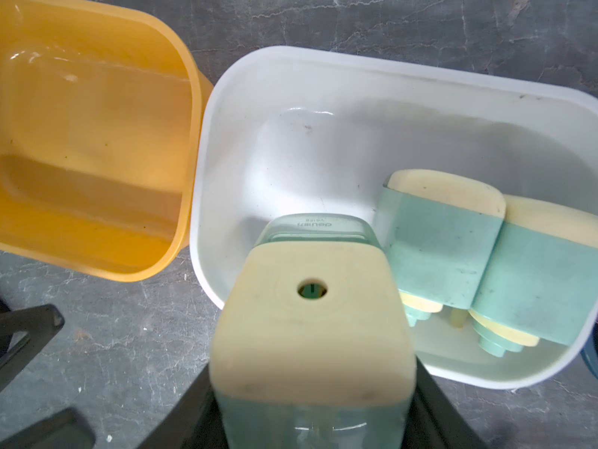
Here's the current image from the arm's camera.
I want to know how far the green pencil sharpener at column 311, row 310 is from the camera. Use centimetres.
5.9 cm
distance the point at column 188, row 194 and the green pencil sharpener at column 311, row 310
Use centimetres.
14.2 cm
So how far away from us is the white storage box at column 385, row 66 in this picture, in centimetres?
13.8 cm
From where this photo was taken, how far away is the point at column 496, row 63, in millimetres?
184 mm
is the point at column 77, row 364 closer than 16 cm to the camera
no
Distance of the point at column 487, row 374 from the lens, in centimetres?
15.2 cm
